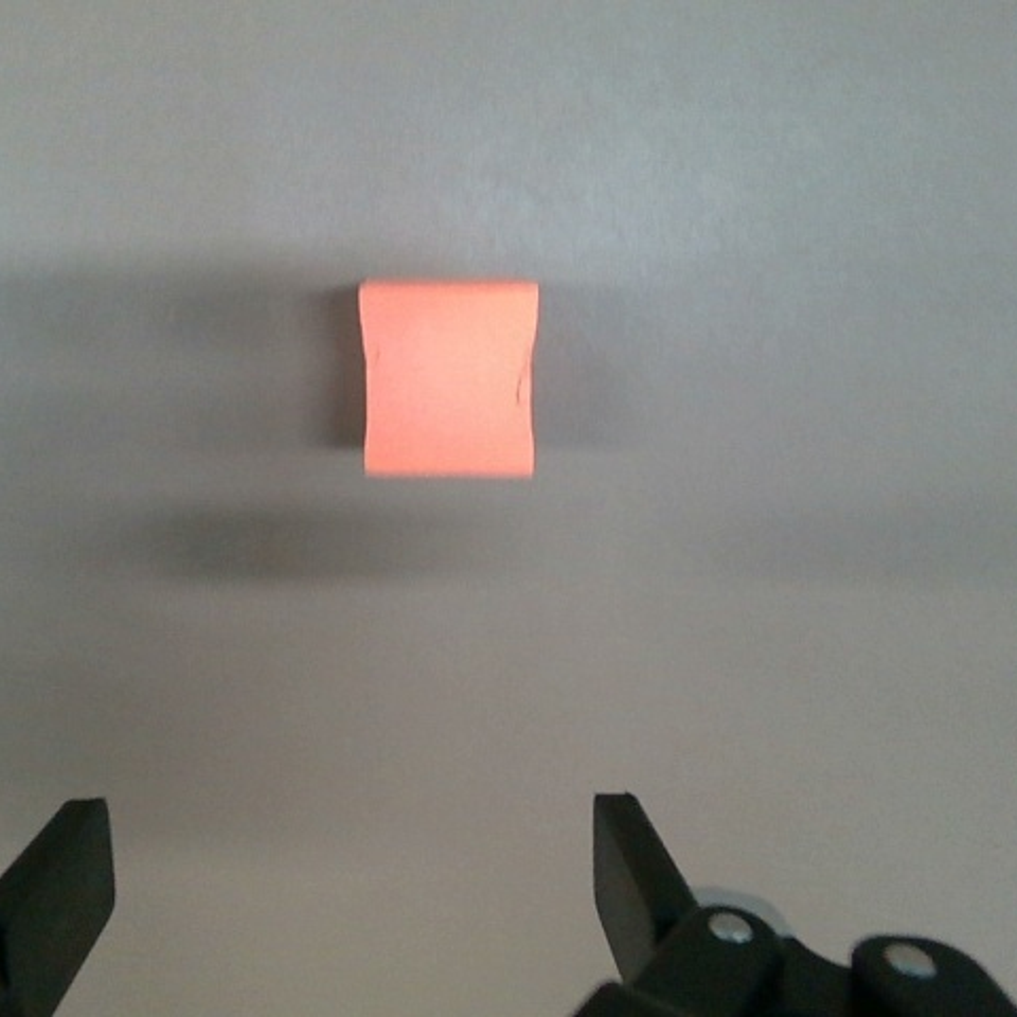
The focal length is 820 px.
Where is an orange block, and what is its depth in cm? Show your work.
Pixel: (448, 344)
Edge pixels: (449, 282), (449, 475)
Span in the image = 475 - 282 = 193 px
True span ~ 6.4 cm
Distance = focal length * true span / span in the image = 820 * 6.4 / 193 = 27.2 cm
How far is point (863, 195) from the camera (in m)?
0.303
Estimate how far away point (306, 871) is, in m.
0.398
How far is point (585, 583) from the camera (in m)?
0.351
